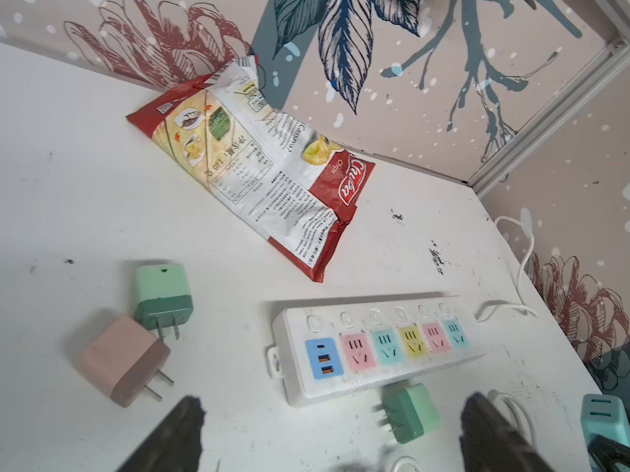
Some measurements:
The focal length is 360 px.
If columns are counted from the image's left edge, is the green plug near (409,405)'s column number minus the teal plug near (605,418)'s negative or positive?
Answer:
Negative.
To fill a windowsill from end to end, which would you need a greater number of, the green plug near (409,405) or the long white power strip?
Answer:
The green plug.
After setting the jaws for the long white power strip and then reaching for the green plug near (409,405), is the jaw gap too wide or too narrow?
Answer:
Too wide.
